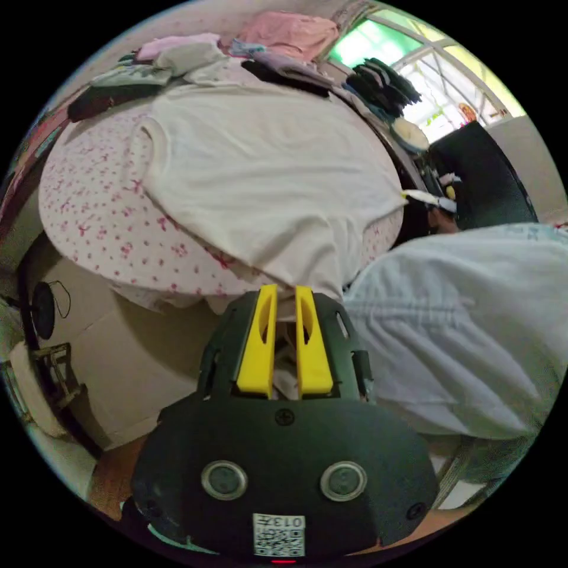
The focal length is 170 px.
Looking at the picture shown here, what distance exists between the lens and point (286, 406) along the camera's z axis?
4.9 cm

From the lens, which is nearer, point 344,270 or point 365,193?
point 344,270

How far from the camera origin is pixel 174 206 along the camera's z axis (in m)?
0.167

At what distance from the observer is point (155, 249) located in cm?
15.4

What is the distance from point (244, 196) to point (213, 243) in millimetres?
84

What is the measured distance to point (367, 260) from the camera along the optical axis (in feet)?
0.982

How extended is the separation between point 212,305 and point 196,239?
79 mm

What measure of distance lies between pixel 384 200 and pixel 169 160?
0.507 meters

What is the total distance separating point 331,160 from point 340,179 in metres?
0.059

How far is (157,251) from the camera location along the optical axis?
15.5cm

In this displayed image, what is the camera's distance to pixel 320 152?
0.979ft

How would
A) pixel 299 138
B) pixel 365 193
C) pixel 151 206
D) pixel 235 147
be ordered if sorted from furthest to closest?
1. pixel 365 193
2. pixel 299 138
3. pixel 235 147
4. pixel 151 206

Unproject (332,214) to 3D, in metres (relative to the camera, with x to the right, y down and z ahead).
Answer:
(0.083, -0.130, 0.275)

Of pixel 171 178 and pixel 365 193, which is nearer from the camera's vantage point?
pixel 171 178

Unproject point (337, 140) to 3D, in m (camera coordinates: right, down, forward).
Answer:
(0.147, -0.415, 0.348)

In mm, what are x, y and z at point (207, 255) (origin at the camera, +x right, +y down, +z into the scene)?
(-91, -37, 180)

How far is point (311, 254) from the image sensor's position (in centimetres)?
24.2

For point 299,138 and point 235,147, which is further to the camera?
point 299,138

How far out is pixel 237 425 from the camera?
42 millimetres

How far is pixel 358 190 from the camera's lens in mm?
330

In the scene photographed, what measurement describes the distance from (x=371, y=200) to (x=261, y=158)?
28.2 centimetres

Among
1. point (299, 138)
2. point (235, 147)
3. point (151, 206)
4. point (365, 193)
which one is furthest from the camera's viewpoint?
point (365, 193)

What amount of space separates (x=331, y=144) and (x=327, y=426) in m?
0.512
